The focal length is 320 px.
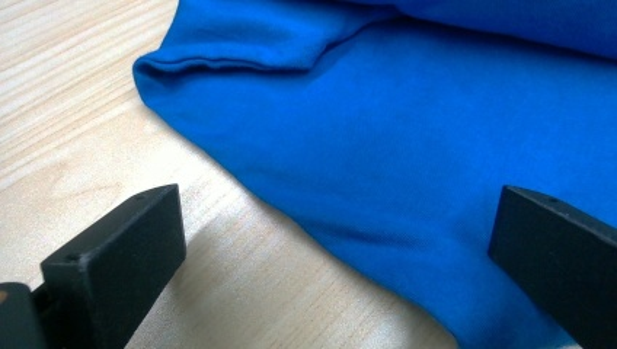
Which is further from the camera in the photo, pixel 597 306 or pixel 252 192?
pixel 252 192

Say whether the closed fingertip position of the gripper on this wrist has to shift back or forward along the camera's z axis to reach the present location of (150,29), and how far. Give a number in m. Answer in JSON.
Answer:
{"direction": "forward", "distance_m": 0.028}

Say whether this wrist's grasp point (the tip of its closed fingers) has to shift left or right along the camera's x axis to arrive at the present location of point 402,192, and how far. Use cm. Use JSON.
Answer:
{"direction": "right", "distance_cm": 1.8}

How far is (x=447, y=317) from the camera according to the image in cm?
7.8

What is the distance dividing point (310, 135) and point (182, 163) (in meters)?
0.047

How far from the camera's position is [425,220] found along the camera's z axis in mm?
89

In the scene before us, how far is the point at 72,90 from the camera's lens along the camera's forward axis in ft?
0.410

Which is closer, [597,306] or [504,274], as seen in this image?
[597,306]

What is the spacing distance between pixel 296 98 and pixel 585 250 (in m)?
0.084

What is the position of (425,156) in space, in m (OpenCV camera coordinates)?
(0.036, -0.006, 0.097)

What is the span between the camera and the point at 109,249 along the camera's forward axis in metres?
0.057

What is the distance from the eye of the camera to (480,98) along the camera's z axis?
10.7 centimetres

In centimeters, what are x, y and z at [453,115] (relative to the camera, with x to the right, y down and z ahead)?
(4.8, -1.9, 10.3)

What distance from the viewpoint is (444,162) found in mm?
96

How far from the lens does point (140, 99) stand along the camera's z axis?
0.123 meters

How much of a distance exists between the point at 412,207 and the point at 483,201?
0.069 ft

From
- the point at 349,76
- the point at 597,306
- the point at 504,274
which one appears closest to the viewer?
the point at 597,306

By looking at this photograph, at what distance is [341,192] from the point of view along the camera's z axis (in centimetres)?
9.3

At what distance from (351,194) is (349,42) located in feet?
0.204

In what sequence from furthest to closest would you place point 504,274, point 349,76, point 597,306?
point 349,76
point 504,274
point 597,306

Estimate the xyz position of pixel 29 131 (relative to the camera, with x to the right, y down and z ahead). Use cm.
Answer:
(-10.3, -1.6, 11.6)

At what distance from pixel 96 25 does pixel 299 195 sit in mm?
130

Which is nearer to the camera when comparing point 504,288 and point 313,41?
point 504,288

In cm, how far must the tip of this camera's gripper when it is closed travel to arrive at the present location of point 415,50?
6.2

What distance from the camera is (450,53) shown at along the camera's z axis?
118 millimetres

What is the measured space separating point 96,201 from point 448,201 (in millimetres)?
111

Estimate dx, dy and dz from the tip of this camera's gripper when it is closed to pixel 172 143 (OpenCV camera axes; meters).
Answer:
(-0.059, -0.019, 0.000)
